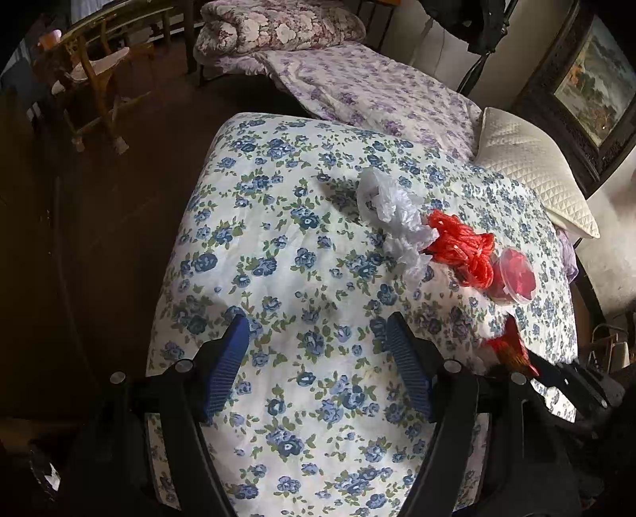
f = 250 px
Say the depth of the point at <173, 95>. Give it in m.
1.022 m

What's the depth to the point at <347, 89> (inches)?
23.2 in

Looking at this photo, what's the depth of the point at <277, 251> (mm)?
168 mm

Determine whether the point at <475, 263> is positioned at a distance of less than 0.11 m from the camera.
no

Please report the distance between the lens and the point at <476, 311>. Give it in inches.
6.9 in

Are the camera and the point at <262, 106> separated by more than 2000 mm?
no

